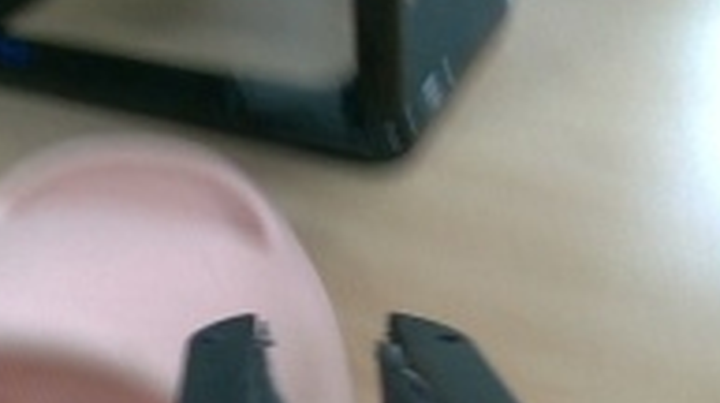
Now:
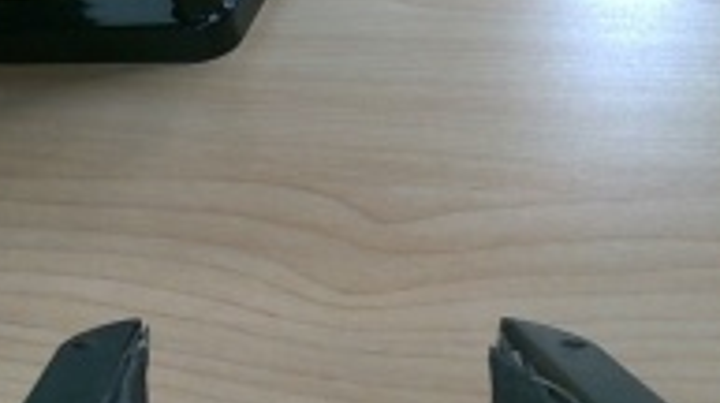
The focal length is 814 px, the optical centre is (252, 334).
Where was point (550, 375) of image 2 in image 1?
on the gripper
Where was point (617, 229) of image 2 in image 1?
out of view
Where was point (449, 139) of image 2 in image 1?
[602, 321]
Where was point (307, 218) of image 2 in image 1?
hidden
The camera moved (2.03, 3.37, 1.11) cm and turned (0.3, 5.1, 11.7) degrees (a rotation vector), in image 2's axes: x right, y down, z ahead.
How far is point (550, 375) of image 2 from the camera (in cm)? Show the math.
Same point in image 1: it moves with the camera, so can't triangulate
Depth ≈ 9.0 cm
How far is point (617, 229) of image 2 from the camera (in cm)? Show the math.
Same point in image 1: out of view, so can't triangulate
Depth ≈ 19.1 cm
